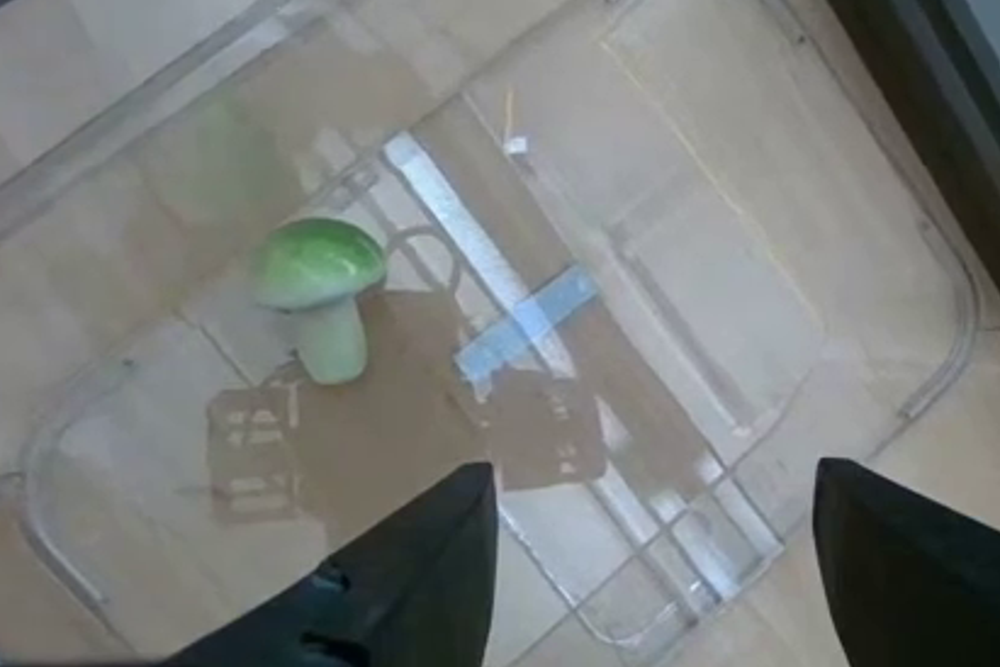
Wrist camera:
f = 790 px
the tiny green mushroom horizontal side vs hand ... Left
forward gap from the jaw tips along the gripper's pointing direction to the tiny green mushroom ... 0.065 metres
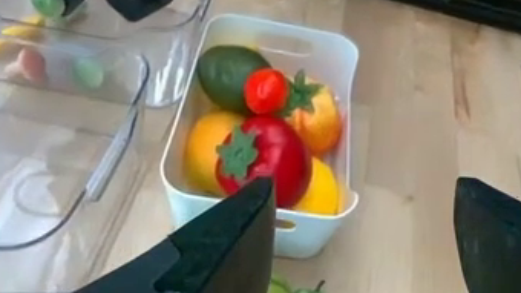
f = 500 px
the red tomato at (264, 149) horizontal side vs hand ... Left
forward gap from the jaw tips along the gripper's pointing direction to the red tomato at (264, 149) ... 0.208 metres
